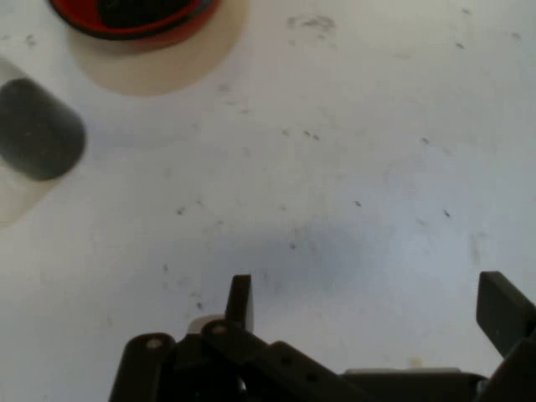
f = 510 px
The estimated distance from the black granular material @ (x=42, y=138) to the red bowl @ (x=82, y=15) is 0.102 meters.
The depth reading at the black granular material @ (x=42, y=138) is 0.354 meters.
